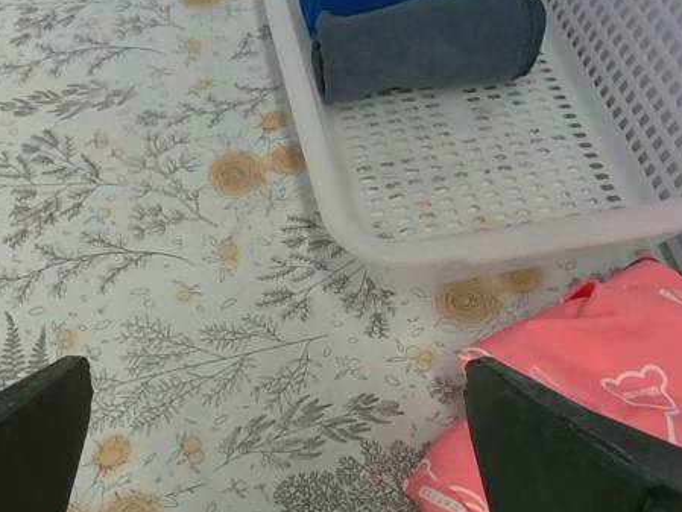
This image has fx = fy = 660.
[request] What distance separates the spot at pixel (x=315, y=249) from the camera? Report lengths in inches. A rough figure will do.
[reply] 17
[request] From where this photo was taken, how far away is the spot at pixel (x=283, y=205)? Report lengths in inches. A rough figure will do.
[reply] 18
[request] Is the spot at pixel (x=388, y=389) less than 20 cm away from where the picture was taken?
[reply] no
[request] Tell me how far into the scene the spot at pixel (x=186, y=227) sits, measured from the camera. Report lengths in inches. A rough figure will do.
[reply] 17
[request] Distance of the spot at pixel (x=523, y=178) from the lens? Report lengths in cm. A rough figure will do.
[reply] 47
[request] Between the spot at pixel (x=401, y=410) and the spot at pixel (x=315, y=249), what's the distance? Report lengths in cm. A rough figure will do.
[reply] 12
